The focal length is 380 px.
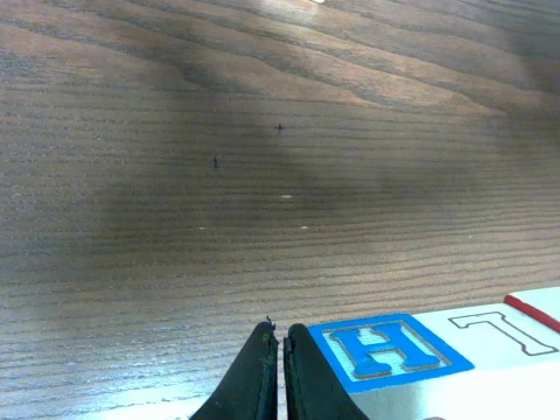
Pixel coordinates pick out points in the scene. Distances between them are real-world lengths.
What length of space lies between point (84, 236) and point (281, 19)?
0.479ft

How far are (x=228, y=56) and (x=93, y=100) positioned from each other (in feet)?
0.218

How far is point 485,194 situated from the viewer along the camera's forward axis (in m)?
0.231

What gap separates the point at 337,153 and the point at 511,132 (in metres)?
0.131

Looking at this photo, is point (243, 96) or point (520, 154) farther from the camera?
point (520, 154)

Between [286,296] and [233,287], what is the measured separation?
0.026 meters

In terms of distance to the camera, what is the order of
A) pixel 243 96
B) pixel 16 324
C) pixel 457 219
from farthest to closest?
pixel 457 219 → pixel 243 96 → pixel 16 324

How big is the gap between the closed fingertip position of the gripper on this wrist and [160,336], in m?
0.084

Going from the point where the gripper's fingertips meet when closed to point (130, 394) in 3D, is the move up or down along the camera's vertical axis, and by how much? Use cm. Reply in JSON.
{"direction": "down", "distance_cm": 4.1}

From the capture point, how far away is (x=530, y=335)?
9.5 centimetres

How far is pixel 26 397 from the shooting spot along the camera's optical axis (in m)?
0.141

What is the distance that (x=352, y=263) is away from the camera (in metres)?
0.194

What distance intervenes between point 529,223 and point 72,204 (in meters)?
0.259

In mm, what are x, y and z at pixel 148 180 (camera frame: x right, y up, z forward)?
(-58, 13, 167)

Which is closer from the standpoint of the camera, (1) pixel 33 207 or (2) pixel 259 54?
(1) pixel 33 207

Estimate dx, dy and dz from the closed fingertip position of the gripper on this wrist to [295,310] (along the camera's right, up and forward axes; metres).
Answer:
(0.008, -0.014, 0.085)

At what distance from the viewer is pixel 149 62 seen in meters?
0.175

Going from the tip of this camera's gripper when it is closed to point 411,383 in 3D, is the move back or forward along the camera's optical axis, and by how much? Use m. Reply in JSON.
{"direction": "back", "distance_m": 0.019}

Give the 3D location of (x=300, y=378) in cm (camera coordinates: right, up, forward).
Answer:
(0.4, -3.0, 6.6)

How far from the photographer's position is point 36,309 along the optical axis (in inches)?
5.77

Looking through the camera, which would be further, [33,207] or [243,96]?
[243,96]

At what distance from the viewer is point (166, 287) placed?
0.536 ft

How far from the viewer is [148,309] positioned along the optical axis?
0.160 meters

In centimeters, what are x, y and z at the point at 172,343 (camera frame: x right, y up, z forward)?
(-4.6, -5.7, 16.1)

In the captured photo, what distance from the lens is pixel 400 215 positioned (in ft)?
0.682

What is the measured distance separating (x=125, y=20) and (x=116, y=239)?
10.1cm

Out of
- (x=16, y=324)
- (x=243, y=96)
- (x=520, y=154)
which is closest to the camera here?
(x=16, y=324)
